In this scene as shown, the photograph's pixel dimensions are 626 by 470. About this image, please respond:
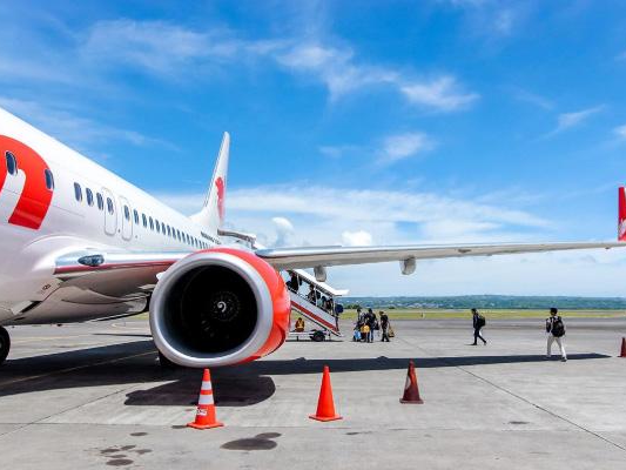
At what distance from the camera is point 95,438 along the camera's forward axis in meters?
6.03

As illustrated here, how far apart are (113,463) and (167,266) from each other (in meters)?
4.56

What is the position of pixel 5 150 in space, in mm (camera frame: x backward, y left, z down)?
(-7767, 4151, -1133)

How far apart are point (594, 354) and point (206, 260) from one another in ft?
43.3

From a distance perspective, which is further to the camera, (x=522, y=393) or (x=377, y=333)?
(x=377, y=333)

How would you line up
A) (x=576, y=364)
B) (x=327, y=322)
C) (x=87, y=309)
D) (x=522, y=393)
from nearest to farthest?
1. (x=522, y=393)
2. (x=87, y=309)
3. (x=576, y=364)
4. (x=327, y=322)

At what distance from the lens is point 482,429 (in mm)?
6521

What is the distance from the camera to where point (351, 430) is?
644 cm

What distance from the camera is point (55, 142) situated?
983 centimetres

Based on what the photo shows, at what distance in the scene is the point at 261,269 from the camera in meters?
8.23

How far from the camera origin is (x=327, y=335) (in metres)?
26.4

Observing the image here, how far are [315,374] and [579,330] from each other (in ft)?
80.5

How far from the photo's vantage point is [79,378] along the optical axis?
35.6 ft

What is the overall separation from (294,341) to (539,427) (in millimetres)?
16764

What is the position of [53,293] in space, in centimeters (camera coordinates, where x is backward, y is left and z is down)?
(-907, 410, 92)

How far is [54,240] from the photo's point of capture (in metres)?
8.64

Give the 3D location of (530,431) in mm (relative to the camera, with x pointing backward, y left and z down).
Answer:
(-6406, -2479, 2244)

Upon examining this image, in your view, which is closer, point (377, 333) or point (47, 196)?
point (47, 196)

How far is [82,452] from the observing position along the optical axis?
547 cm

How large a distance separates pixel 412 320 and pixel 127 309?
42.3m

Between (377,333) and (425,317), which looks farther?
(425,317)

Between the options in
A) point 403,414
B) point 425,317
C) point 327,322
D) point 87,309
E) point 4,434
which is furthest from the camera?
point 425,317

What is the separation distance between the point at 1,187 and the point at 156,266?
8.42 feet
